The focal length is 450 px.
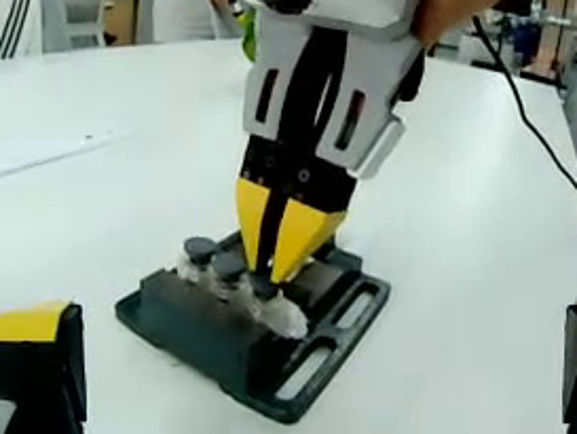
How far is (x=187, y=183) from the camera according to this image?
0.467 metres

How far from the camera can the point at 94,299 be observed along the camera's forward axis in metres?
0.286

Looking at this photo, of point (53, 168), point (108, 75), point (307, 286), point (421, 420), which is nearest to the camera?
point (421, 420)

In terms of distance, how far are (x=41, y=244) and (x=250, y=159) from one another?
0.219 metres

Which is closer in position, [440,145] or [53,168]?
[53,168]

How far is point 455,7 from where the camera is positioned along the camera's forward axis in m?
0.177

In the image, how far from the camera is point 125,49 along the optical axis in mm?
1123

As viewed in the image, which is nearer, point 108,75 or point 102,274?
point 102,274

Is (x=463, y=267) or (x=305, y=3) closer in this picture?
(x=305, y=3)

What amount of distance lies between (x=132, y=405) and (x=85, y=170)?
1.023ft

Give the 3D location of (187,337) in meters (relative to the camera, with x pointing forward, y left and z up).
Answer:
(0.239, 0.056, -0.069)

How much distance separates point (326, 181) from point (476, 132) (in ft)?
2.320

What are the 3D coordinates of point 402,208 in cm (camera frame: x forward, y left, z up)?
(47.4, -12.3, 0.7)

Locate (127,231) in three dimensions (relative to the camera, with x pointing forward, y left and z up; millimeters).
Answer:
(369, 138, -17)

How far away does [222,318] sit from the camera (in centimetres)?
23.1

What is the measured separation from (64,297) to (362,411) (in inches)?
8.05

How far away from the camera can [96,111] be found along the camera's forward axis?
63.9cm

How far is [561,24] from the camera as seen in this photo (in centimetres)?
437.0

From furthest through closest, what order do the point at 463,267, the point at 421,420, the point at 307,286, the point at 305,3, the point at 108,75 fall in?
the point at 108,75, the point at 463,267, the point at 307,286, the point at 421,420, the point at 305,3

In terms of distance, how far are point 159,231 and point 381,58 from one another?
0.262 metres

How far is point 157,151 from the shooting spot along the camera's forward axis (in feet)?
1.760

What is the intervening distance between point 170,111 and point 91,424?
0.569 metres

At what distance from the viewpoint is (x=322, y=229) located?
0.675ft
